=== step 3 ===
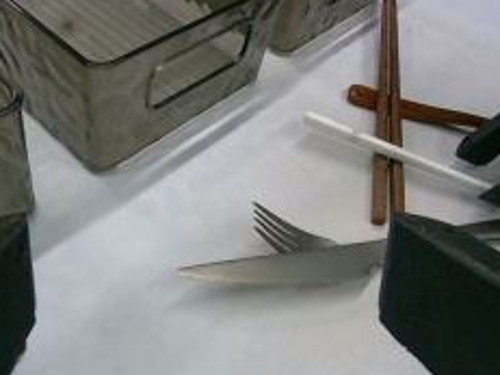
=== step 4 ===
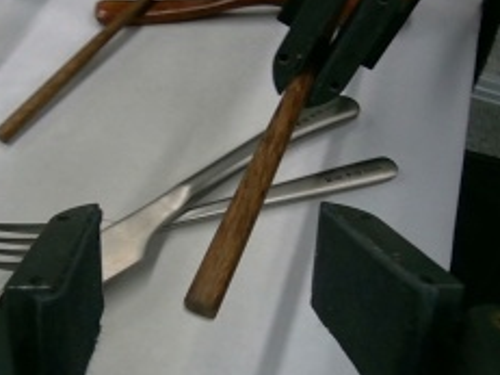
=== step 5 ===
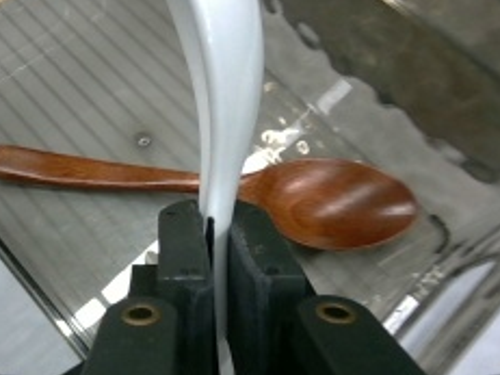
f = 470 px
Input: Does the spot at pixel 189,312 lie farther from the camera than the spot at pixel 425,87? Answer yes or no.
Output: no
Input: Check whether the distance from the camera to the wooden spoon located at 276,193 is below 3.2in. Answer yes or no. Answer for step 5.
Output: no
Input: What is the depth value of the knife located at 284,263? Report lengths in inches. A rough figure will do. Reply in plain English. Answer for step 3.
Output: The range from the camera to the knife located at 284,263 is 9in.
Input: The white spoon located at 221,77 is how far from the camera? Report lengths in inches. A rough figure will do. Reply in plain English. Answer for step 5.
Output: The camera is separated from the white spoon located at 221,77 by 3in.
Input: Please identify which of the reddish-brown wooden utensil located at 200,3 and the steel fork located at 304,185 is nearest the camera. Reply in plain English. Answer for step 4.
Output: In the comparison between the reddish-brown wooden utensil located at 200,3 and the steel fork located at 304,185, the closer to the camera is the steel fork.
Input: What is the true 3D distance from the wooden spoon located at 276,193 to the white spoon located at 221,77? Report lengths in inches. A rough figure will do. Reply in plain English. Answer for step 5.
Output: The estimated distance from the white spoon located at 221,77 to the wooden spoon located at 276,193 is 4in.
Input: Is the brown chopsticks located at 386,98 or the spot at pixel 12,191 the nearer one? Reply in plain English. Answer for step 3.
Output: Between the brown chopsticks located at 386,98 and the spot at pixel 12,191, the one that comes first in depth is the spot at pixel 12,191.
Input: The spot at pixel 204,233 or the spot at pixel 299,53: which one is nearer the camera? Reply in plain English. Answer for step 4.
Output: The spot at pixel 204,233 and the spot at pixel 299,53 differ in depth, and the closer of them is the spot at pixel 299,53.
